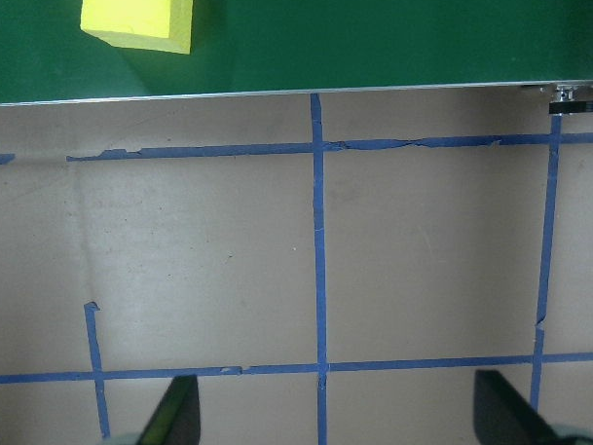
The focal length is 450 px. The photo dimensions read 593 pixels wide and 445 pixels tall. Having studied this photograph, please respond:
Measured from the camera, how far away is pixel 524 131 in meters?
0.474

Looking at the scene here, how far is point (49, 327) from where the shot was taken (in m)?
0.517

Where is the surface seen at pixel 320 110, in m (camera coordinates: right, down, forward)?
(0.025, -0.117, 0.467)

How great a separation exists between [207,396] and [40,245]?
255 mm

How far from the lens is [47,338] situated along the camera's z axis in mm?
520

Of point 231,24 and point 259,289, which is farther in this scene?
point 259,289

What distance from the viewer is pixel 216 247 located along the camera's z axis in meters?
0.499

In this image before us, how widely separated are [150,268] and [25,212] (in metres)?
0.145

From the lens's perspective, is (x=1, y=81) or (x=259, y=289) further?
(x=259, y=289)

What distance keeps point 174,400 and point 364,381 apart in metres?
0.441

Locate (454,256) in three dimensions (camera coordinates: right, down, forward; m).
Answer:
(0.175, 0.038, 0.499)

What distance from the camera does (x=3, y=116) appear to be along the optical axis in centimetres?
46.8

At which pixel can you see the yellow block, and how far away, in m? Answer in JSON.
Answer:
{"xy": [137, 16], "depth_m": 0.325}

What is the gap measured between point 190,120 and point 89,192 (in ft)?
0.444

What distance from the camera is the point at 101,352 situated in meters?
0.524

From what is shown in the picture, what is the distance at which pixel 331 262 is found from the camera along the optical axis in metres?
0.501

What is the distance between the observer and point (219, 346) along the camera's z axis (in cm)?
52.2
